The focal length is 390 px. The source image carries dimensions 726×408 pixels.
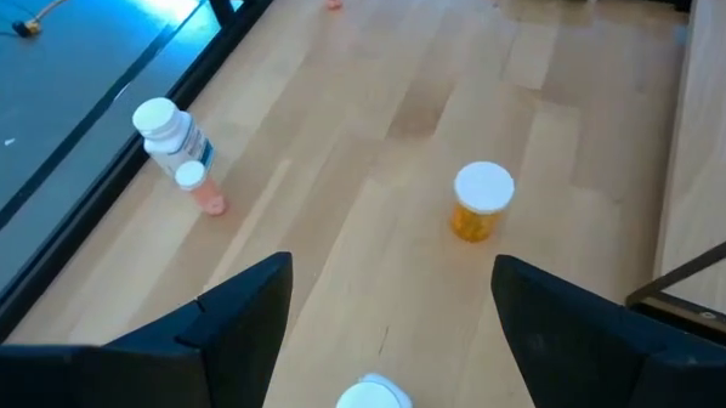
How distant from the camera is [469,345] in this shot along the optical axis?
0.314 m

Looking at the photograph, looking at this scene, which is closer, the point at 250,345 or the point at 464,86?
the point at 250,345

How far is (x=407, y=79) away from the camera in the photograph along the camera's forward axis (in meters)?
0.464

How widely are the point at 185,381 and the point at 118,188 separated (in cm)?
43.0

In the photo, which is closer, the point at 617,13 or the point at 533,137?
the point at 533,137

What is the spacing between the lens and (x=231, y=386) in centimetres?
7.0

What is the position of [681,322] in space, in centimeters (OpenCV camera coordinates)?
(24.2, 9.0, 29.8)

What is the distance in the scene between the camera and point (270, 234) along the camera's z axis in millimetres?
377

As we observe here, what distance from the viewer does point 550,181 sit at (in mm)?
380

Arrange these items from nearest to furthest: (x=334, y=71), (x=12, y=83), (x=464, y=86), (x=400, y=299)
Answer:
(x=400, y=299) → (x=464, y=86) → (x=334, y=71) → (x=12, y=83)

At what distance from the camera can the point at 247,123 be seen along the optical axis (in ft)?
1.479

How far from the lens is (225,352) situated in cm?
6.7

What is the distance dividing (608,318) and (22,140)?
7.325 feet

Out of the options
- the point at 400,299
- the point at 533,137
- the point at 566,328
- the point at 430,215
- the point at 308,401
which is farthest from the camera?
the point at 533,137

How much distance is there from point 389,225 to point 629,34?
14.98 inches

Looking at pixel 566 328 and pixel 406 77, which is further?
pixel 406 77

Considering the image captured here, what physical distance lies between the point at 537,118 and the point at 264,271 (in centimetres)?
40.2

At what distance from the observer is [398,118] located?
435 millimetres

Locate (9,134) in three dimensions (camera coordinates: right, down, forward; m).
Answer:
(-1.564, -0.308, 1.698)

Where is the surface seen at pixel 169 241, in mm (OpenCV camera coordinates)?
(-191, 36, 383)

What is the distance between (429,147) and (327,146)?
0.355ft

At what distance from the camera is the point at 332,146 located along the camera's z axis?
0.424 m

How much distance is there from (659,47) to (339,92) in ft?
1.225
